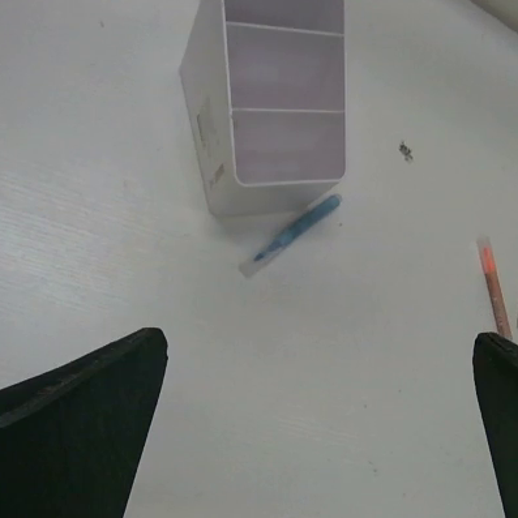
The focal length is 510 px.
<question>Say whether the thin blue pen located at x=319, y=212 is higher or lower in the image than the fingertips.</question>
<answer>higher</answer>
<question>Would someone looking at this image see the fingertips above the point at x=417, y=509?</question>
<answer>yes</answer>
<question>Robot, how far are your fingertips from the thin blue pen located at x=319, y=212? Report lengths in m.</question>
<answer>0.321 m</answer>
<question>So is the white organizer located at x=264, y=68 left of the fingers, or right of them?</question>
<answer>left</answer>
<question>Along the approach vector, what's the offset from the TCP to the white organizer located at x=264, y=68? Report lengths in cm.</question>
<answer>30.4 cm</answer>
